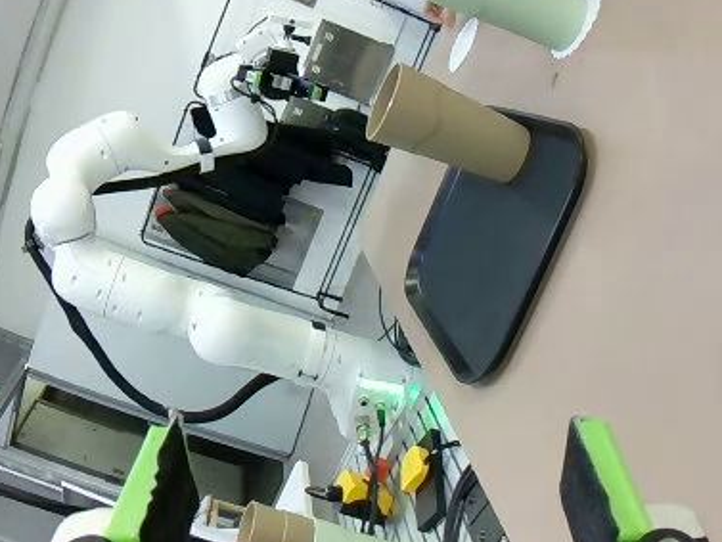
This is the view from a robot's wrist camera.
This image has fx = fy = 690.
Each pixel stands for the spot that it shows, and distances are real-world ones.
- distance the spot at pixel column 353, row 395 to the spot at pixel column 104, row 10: 3920 mm
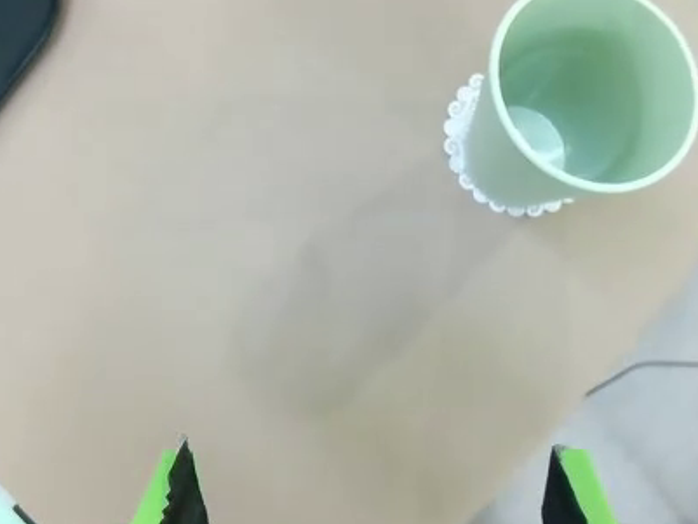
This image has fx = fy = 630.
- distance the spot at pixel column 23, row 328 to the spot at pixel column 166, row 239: 122 mm
